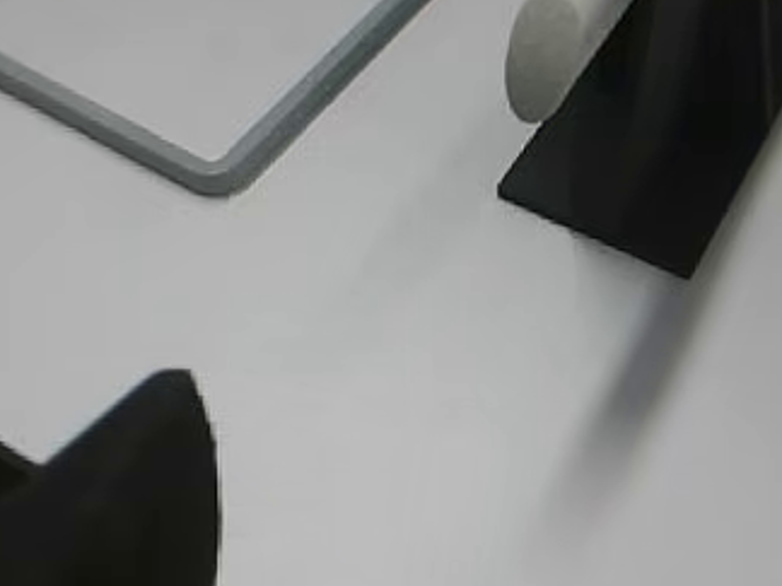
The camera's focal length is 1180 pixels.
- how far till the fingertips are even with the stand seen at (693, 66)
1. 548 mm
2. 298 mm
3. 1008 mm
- 2.
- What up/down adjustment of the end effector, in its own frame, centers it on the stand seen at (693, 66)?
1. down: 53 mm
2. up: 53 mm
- 1.
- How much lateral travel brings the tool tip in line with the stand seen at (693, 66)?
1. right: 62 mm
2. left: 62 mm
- 1.
